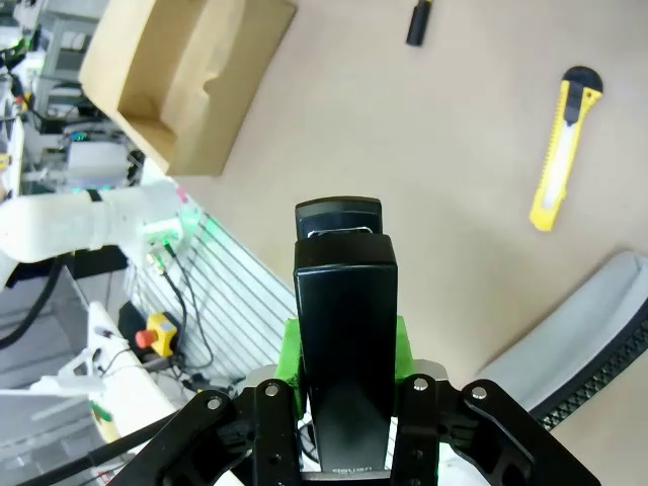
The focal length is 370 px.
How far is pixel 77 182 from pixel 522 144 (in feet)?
2.369

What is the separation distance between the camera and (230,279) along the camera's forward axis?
62.1cm

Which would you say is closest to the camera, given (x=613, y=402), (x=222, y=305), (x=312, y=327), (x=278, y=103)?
(x=312, y=327)

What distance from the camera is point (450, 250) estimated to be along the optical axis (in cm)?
31.5

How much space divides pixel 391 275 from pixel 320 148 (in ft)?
0.951

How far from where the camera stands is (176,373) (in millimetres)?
704

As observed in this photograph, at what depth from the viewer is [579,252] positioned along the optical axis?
260mm

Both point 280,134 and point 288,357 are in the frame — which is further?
point 280,134

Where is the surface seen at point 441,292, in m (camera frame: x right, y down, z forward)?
(0.107, 0.037, 0.322)

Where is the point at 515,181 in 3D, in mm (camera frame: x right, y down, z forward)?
(163, -59, 282)

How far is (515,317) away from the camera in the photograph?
0.957 ft

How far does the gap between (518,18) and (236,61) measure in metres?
0.296

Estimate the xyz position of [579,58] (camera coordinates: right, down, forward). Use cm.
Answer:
(22.7, -17.2, 23.8)

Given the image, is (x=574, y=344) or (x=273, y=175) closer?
(x=574, y=344)

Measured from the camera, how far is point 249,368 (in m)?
0.616

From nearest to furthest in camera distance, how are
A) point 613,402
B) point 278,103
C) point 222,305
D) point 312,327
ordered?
point 312,327, point 613,402, point 278,103, point 222,305

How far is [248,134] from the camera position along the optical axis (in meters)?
0.405

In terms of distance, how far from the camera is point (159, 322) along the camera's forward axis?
27.58 inches

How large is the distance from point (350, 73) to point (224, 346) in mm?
508

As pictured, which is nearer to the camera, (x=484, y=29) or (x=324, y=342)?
(x=324, y=342)

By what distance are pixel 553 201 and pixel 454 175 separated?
3.60 inches

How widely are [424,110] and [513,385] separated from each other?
26.6cm

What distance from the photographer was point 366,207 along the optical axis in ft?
0.413
